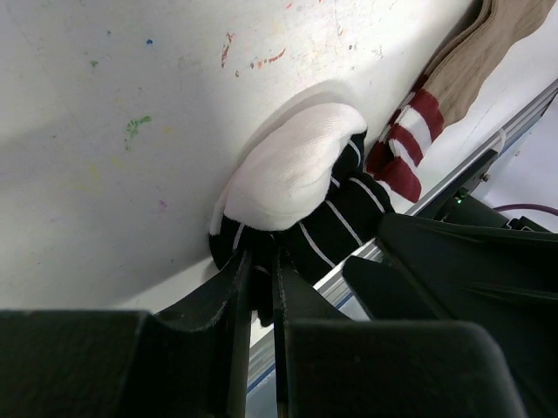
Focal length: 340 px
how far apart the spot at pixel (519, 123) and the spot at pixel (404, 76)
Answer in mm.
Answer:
386 mm.
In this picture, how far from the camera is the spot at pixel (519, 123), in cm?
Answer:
44.7 cm.
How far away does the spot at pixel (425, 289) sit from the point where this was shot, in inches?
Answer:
5.0 in.
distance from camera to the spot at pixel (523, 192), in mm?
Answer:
628 mm.
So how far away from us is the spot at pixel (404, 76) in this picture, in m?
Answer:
0.164 m.
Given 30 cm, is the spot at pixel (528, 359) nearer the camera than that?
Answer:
Yes.
